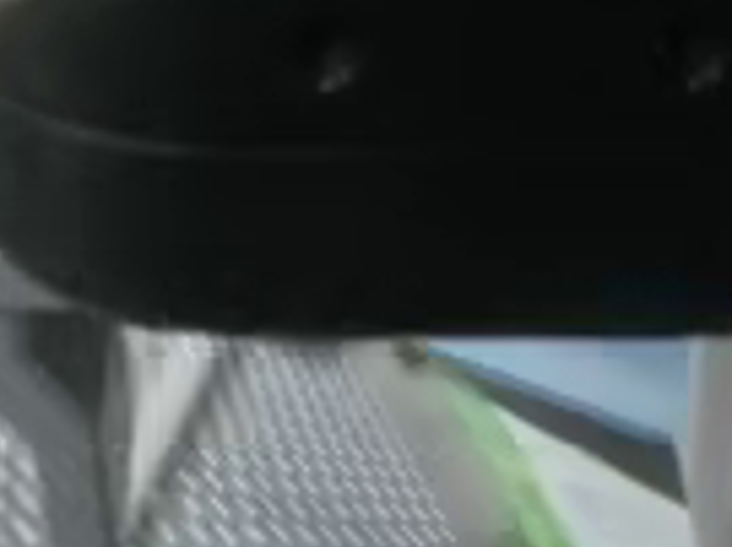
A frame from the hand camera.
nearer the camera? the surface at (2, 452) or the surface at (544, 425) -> surface at (2, 452)
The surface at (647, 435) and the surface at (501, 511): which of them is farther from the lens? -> surface at (647, 435)
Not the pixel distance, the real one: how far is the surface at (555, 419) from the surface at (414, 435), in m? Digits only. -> 0.251
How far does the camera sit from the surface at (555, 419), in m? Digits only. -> 0.932
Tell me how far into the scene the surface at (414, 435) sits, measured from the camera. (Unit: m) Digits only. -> 0.696
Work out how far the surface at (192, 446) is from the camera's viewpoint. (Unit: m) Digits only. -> 0.520
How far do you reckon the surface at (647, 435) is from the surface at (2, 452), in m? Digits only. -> 0.580
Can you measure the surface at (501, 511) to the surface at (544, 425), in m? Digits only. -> 0.270
